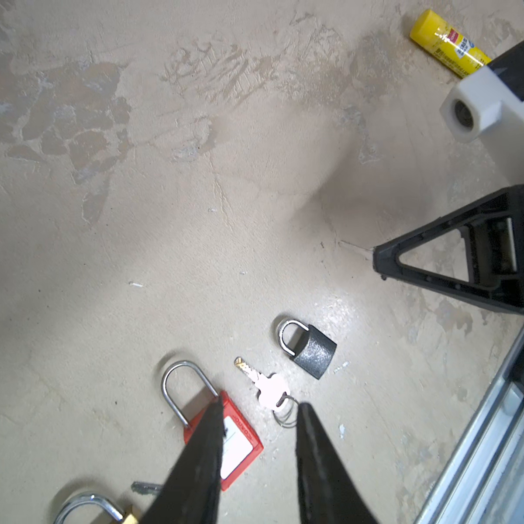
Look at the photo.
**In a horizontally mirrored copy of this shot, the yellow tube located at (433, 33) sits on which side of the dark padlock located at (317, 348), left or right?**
left

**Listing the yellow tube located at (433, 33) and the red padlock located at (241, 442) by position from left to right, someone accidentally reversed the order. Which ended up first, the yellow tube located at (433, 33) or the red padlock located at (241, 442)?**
the yellow tube

